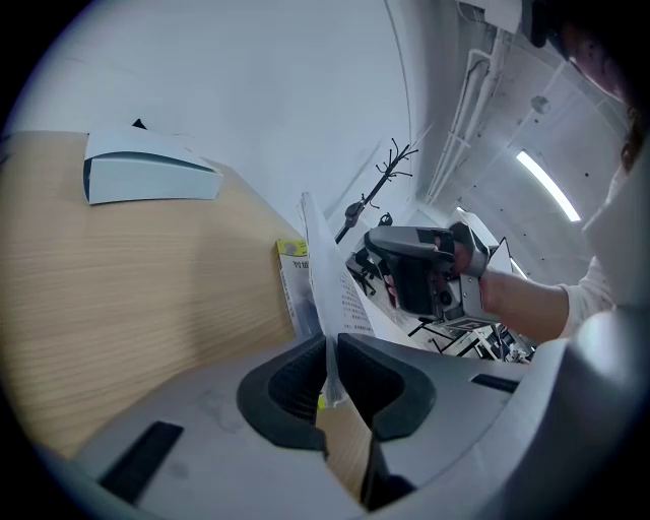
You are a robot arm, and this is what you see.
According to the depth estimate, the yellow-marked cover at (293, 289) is 0.20 m from the camera.
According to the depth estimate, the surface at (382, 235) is 0.17 m from the camera.
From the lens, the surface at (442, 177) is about 2.65 m away.
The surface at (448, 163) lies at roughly 2.07 m from the camera.
